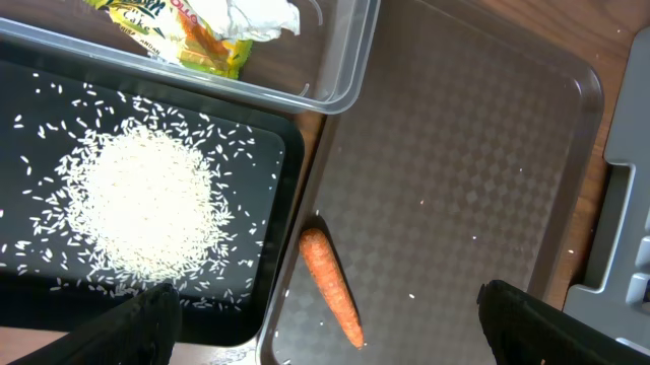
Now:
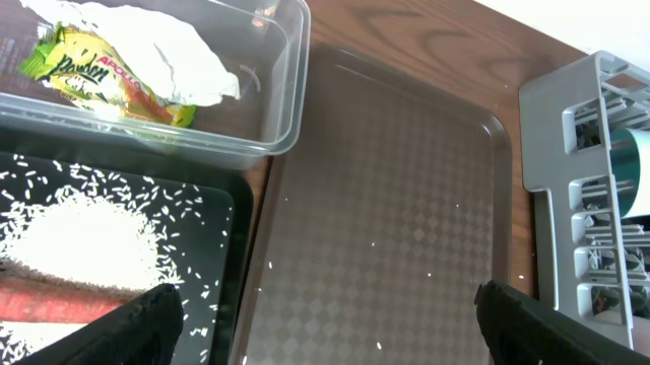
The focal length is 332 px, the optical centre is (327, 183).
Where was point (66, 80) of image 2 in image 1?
[124, 13]
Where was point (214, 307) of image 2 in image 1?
[260, 243]
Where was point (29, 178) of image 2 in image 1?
[98, 108]
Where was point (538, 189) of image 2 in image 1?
[621, 163]
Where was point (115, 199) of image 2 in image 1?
[173, 134]
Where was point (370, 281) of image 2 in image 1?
[412, 237]
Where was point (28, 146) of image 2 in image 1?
[95, 76]
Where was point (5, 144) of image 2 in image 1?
[75, 73]
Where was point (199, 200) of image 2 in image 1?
[251, 141]
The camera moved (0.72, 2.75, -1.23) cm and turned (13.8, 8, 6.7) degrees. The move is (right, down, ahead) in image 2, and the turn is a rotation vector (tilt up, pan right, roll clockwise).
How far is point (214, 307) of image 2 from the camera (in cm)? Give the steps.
Match in image 1: (260, 243)
Lens distortion: small
Without the rotation = (260, 243) rotated by (-13.8, -8, -6.7) degrees = (216, 347)
Disparity in y = 347 - 307 = 40 px
Pixels from centre = 347 - 183 = 164 px
Depth = (focal length · move down - pixels from centre · move ahead) / disparity = (332 · 2.75 - 164 · (-1.23)) / 40 = (913 - (-201.72)) / 40 = 1114.72 / 40 = 27.9 cm
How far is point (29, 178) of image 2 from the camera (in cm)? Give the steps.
Match in image 1: (98, 108)
Lens distortion: small
Without the rotation = (98, 108) rotated by (-13.8, -8, -6.7) degrees = (23, 218)
Disparity in y = 218 - 178 = 40 px
Pixels from centre = 218 - 183 = 35 px
Depth = (focal length · move down - pixels from centre · move ahead) / disparity = (332 · 2.75 - 35 · (-1.23)) / 40 = (913 - (-43.05)) / 40 = 956.05 / 40 = 23.9 cm
